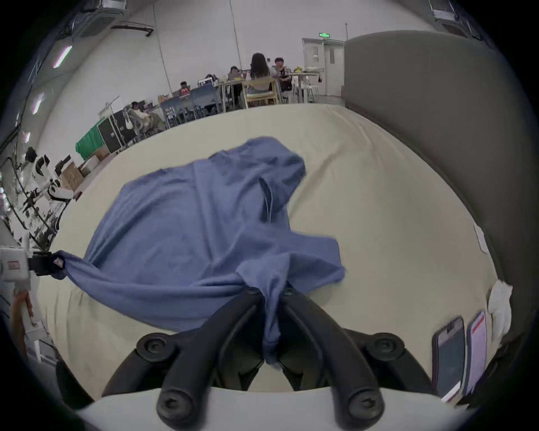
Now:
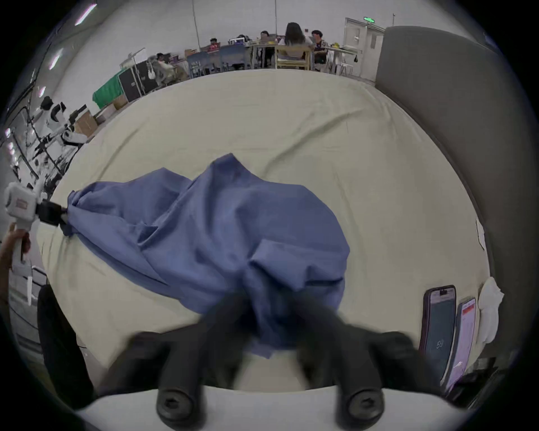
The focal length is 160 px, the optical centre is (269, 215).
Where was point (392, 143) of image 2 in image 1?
[380, 177]
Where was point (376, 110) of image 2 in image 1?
[356, 136]
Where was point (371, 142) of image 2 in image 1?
[361, 185]
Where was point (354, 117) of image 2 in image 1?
[338, 156]
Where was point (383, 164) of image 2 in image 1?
[377, 211]
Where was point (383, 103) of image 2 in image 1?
[360, 124]
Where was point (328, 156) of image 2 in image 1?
[323, 221]
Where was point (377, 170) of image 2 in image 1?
[372, 221]
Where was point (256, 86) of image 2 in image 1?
[232, 134]
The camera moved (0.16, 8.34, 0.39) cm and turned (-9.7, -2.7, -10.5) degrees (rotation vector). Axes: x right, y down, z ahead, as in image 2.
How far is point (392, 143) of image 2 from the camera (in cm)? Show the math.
In image 1: (380, 177)
Lens distortion: too large to triangulate
Depth ≈ 28.6 cm
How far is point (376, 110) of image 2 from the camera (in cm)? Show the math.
In image 1: (356, 136)
Lens distortion: too large to triangulate
Depth ≈ 40.3 cm
